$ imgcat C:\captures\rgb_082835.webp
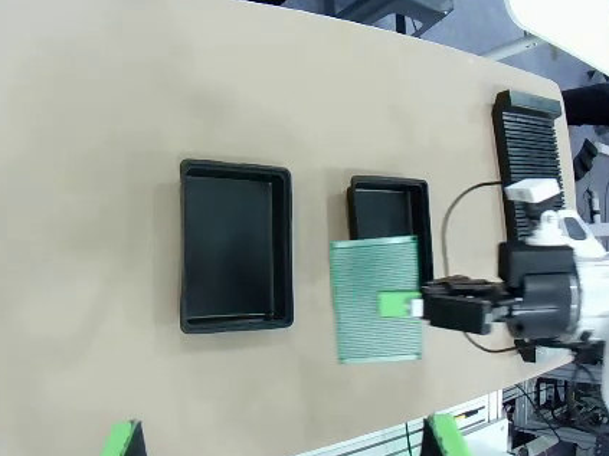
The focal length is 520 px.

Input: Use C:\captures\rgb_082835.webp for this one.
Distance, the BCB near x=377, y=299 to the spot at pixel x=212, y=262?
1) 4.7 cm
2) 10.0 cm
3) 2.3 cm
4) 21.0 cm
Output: 4
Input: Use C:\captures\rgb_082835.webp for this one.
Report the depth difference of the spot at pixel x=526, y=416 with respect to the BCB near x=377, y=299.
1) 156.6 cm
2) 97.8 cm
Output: 1
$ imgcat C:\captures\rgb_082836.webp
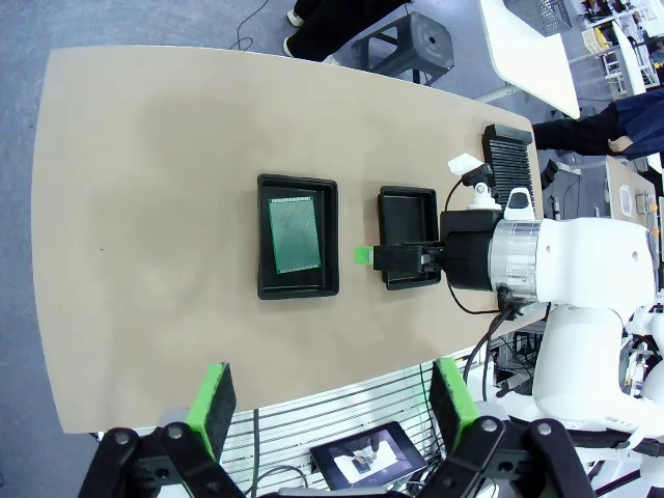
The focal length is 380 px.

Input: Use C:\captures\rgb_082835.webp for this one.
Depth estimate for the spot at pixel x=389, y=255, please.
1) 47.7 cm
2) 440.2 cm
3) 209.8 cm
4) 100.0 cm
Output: 1
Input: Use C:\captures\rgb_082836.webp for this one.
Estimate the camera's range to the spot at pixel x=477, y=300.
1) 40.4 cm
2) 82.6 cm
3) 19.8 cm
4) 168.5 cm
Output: 2
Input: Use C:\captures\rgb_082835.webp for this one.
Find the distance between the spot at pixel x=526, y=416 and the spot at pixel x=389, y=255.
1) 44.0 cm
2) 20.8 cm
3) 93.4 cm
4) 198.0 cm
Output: 4
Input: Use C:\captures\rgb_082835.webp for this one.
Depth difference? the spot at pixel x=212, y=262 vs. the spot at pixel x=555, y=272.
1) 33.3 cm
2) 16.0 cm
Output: 2
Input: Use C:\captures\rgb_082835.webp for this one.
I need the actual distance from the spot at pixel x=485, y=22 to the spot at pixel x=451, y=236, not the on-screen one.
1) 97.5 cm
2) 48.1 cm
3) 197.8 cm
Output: 3
